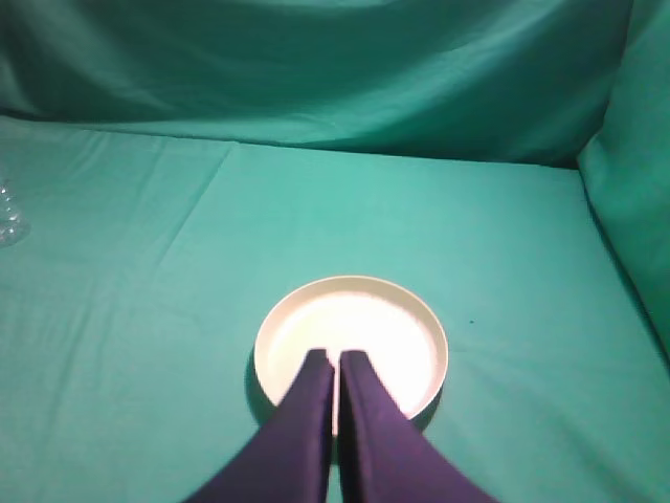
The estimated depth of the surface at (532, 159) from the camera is 79 cm.
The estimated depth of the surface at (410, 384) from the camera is 48 cm.
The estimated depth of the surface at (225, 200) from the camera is 73 cm.
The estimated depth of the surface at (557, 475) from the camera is 42 cm.
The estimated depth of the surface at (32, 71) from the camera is 88 cm.
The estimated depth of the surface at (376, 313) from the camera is 55 cm.
